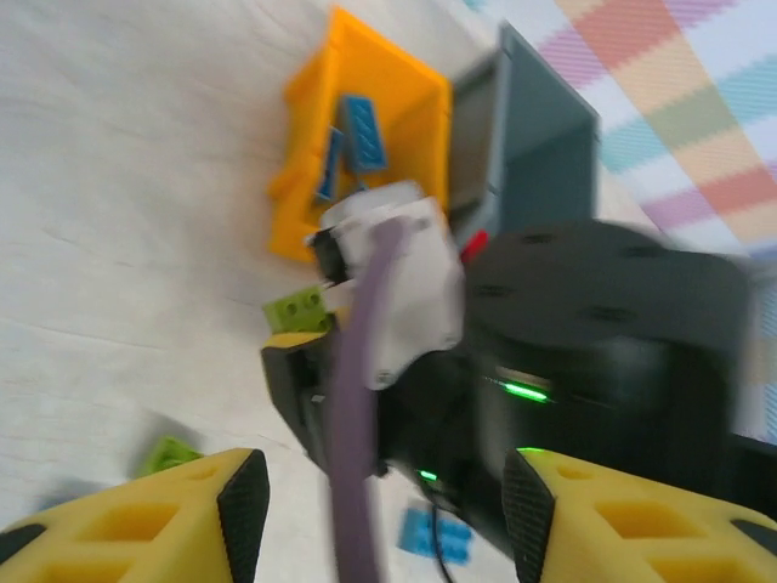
Considering only the image's vertical axis, the way the blue brick seen at 366,152 lies from the orange-yellow bin seen at 357,61 is down.
Compared with the orange-yellow bin seen at 357,61, the jaws are further to the right in the image.
Looking at the gripper, you'd find the blue brick seen at 366,152 off to the left in this shot.
